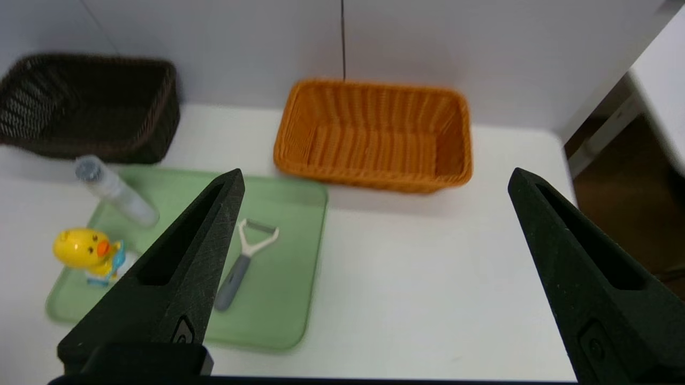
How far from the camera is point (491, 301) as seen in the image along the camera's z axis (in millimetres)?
489

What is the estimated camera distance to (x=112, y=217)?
564mm

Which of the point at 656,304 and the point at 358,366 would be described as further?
the point at 358,366

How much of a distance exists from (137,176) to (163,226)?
0.385 feet

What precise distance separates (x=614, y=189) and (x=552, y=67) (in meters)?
1.21

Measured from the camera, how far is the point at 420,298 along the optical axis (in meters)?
0.49

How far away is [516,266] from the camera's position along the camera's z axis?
1.686 ft

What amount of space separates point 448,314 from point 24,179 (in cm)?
74.4

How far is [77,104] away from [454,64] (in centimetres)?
71.2

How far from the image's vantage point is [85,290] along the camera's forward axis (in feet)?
1.66

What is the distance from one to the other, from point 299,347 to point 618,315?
451 mm

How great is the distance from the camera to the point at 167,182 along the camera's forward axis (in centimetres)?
59.5

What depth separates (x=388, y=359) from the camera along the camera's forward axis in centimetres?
45.4

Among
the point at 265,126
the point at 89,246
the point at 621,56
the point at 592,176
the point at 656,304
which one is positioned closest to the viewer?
the point at 656,304

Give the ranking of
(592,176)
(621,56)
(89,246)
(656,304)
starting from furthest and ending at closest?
(592,176) → (621,56) → (89,246) → (656,304)

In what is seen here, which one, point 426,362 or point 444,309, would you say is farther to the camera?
point 444,309

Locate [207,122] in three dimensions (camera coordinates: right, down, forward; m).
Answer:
(-0.264, -0.139, 0.666)

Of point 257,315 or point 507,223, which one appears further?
point 507,223

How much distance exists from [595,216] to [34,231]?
1702 mm

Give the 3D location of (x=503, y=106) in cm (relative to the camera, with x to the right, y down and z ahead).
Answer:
(27.5, -15.3, 60.1)

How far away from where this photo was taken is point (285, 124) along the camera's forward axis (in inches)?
21.37

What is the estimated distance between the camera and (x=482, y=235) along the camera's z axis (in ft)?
1.78

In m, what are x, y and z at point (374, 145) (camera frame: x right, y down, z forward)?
(0.052, -0.087, 0.618)
